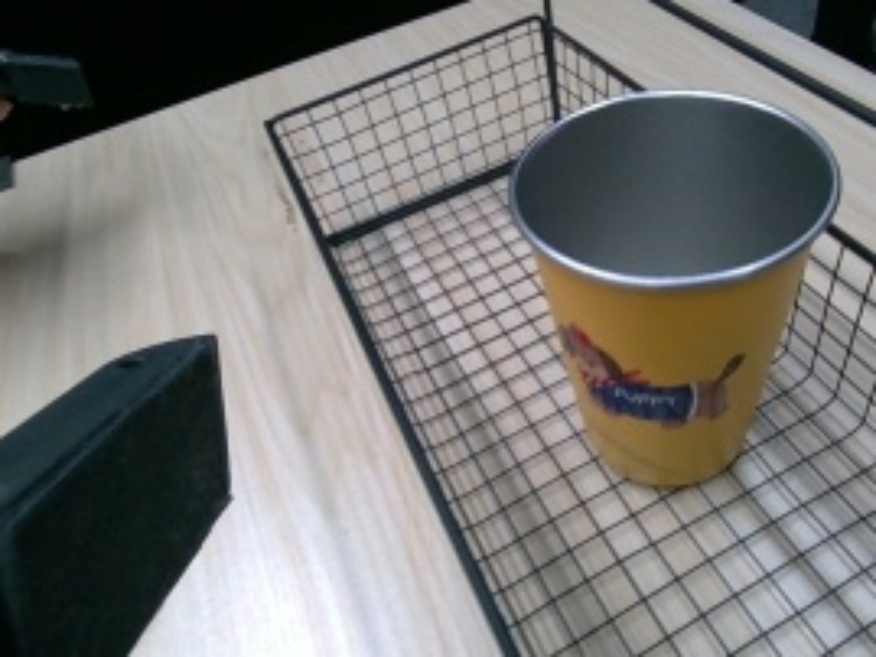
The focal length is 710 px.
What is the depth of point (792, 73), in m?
0.210
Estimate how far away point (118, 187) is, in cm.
45.9
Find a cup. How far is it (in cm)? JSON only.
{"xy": [672, 320], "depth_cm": 17.2}
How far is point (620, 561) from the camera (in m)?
0.233
